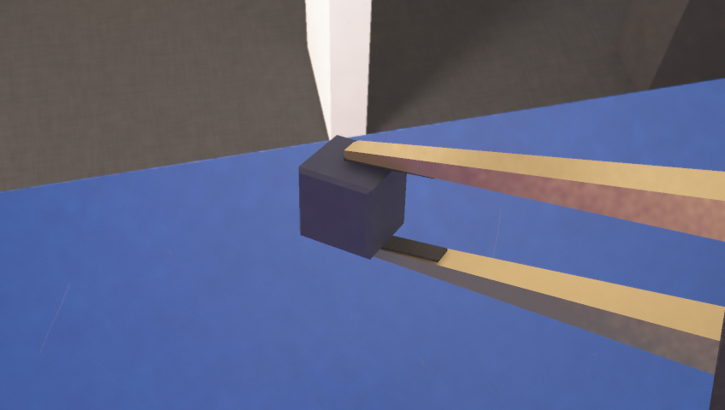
Prompt: For my depth test, please say which of the cube at (349,201) and pixel (285,213) is the farther object.
Response: I think pixel (285,213).

Prompt: From this vantage point, how far off is pixel (385,185)?
Response: About 10.7 inches.

Prompt: If I'm looking through this camera, how far away is pixel (371,408)?
Response: I'd say 14.3 inches.

Prompt: Camera-to-pixel (707,219) range?
Response: The camera is 8.7 inches from pixel (707,219).

Prompt: I want the one farther from the camera, pixel (660,306) or pixel (609,404).
Response: It would be pixel (609,404).

Prompt: Range to pixel (8,110)?
Response: 61.3 inches.

